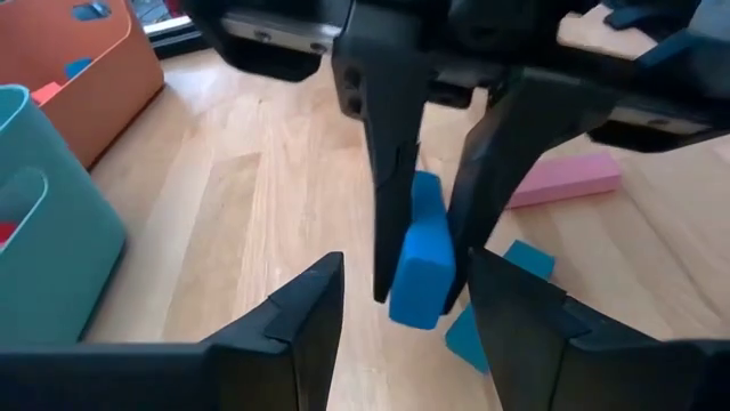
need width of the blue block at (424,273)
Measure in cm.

about 1.5 centimetres

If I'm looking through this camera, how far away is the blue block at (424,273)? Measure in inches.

about 4.0 inches

